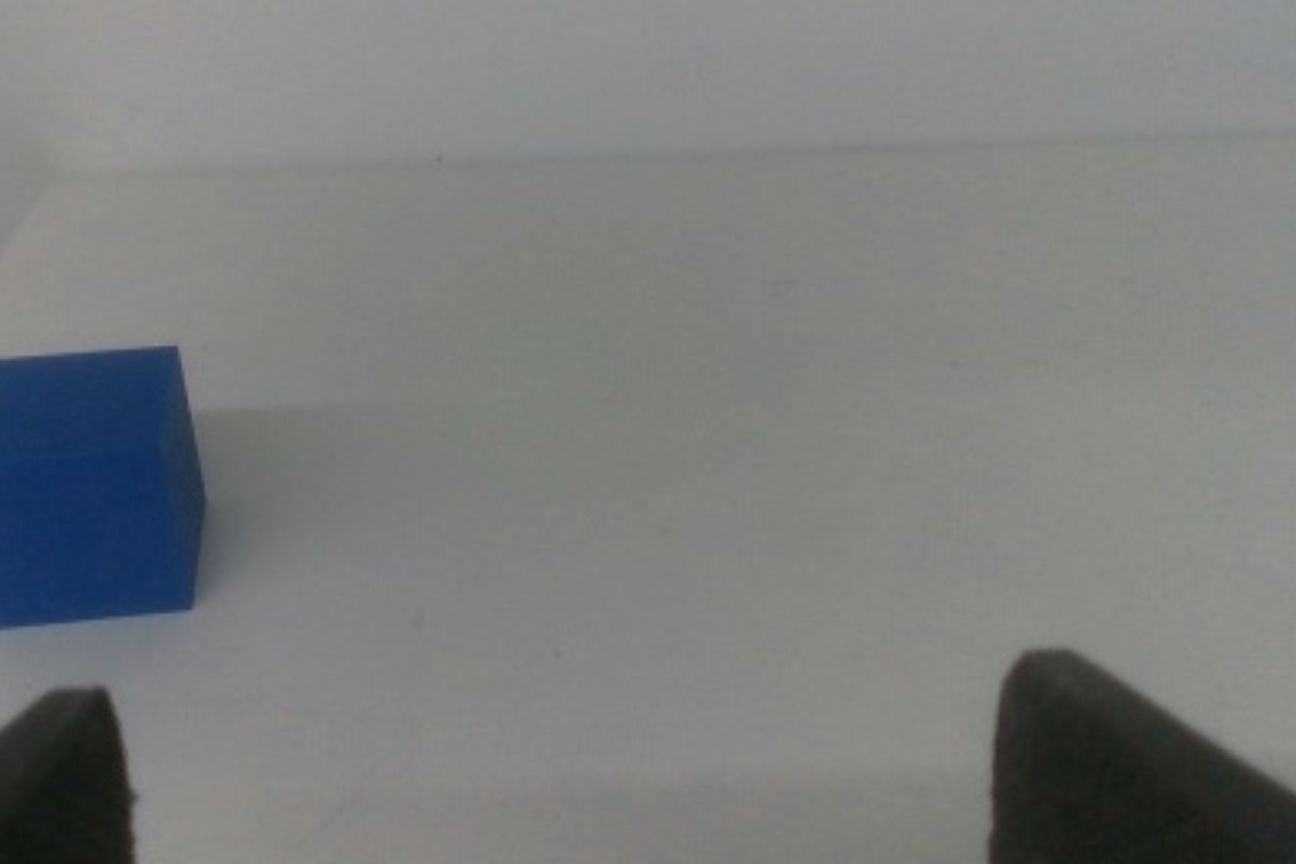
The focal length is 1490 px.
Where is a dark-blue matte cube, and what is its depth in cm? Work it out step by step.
Position in the image: (74, 463)
Edges: (61, 357), (88, 619)
Apparent span = √((88 − 61)² + (619 − 357)²) = 263 px
Actual span ≈ 6.9 cm
Distance from the camera = focal length × actual span / apparent span = 1490 × 6.9 / 263 = 39.1 cm
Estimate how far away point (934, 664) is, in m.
0.36
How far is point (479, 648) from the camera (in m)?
0.37
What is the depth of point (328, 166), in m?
0.64
